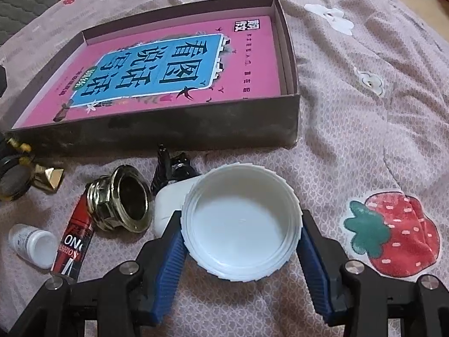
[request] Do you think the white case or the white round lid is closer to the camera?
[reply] The white round lid
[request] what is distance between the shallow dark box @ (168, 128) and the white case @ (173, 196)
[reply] Roughly 4.7 cm
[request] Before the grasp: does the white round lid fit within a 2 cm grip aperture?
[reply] No
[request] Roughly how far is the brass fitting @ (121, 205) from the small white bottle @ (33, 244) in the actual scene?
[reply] Roughly 7.5 cm
